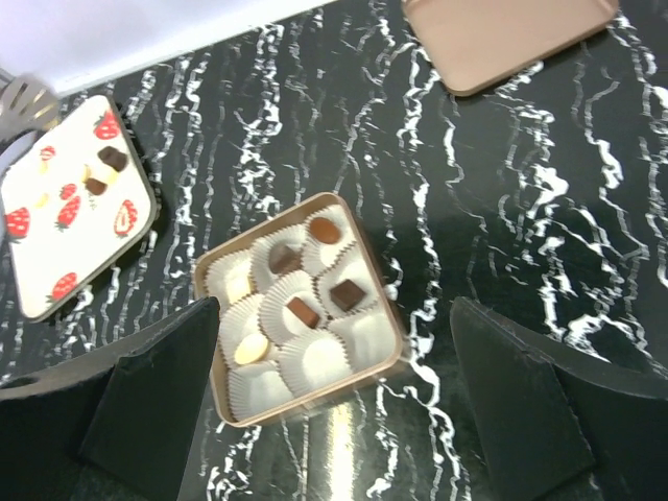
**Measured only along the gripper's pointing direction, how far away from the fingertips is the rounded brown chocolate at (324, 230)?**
22.4 cm in the pointing direction.

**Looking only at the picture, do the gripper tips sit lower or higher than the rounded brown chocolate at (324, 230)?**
In the picture, the gripper tips appear lower than the rounded brown chocolate at (324, 230).

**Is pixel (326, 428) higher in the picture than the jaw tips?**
No.

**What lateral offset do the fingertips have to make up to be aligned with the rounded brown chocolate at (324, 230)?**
1.3 cm to the left, more or less.

